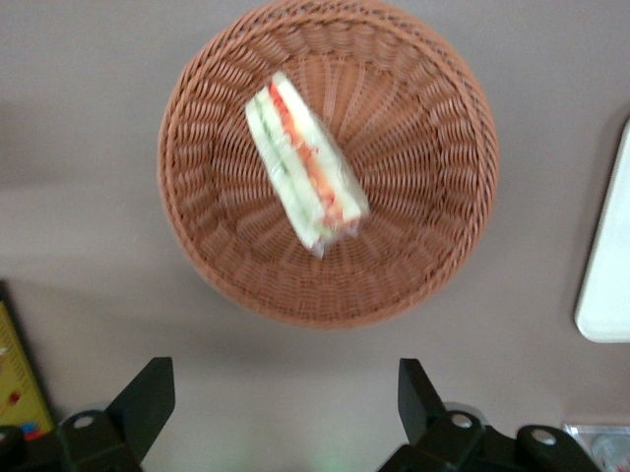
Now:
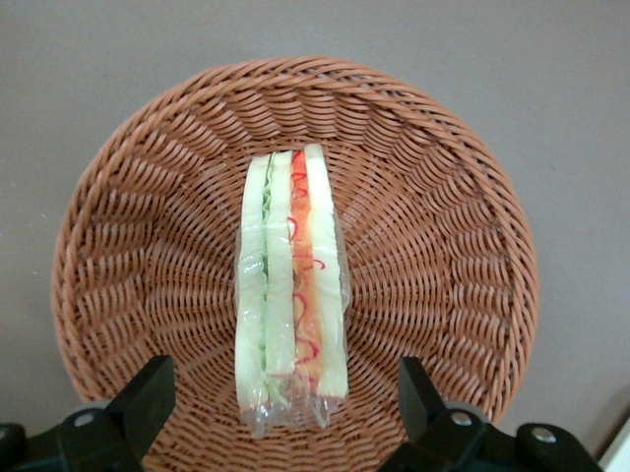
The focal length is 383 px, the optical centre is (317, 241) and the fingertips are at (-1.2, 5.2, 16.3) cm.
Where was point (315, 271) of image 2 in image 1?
[313, 156]
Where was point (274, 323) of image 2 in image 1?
[303, 196]
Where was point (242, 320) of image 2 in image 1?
[286, 204]
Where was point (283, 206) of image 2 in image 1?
[278, 125]
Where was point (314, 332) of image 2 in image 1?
[328, 190]
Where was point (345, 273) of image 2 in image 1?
[332, 148]
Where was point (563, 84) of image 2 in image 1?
out of view
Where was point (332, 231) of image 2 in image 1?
[313, 126]
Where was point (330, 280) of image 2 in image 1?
[324, 156]
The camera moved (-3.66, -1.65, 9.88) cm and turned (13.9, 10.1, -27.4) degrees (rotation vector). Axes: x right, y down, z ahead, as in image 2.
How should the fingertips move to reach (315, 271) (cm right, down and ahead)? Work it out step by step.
In image 1: (313, 156)
Lens distortion: small
Corrected for the turn = (313, 156) rotated by (-13.9, -10.1, 27.4) degrees = (265, 238)
Parallax in x = 265 − 315 = -50 px
Pixels from centre = 265 − 317 = -52 px
Depth = (focal length × move right − pixels from centre × move ahead) / parallax = (383 × (-3.66) − (-52) × 9.88) / (-50) = (-1401.78 − (-513.76)) / (-50) = -888.02 / (-50) = 17.8 cm
Right of the camera = (x − centre x) × depth / focal length = (315 − 317) × 17.8 / 383 = -0.1 cm
Down from the camera = (y − centre y) × depth / focal length = (271 − 241) × 17.8 / 383 = 1.4 cm
From the fingertips = (right, down, depth) − fingertips = (-0.1, 1.4, 17.8) − (-1.2, 5.2, 16.3) = (1.1, -3.8, 1.5) cm
Is that point where the fingertips would close? no
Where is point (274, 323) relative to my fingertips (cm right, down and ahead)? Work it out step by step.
In image 1: (303, 196)
Lens distortion: small
Corrected for the turn = (303, 196) rotated by (-13.9, -10.1, 27.4) degrees = (237, 268)
Parallax in y = 268 − 323 = -55 px
Pixels from centre = 268 − 241 = 27 px
Depth = (focal length × move down − pixels from centre × move ahead) / parallax = (383 × (-1.65) − 27 × 9.88) / (-55) = (-631.95 − 266.76) / (-55) = -898.71 / (-55) = 16.3 cm
Right of the camera = (x − centre x) × depth / focal length = (274 − 317) × 16.3 / 383 = -1.8 cm
Down from the camera = (y − centre y) × depth / focal length = (323 − 241) × 16.3 / 383 = 3.5 cm
From the fingertips = (right, down, depth) − fingertips = (-1.8, 3.5, 16.3) − (-1.2, 5.2, 16.3) = (-0.6, -1.7, 0.0) cm
Is that point where the fingertips would close? maybe
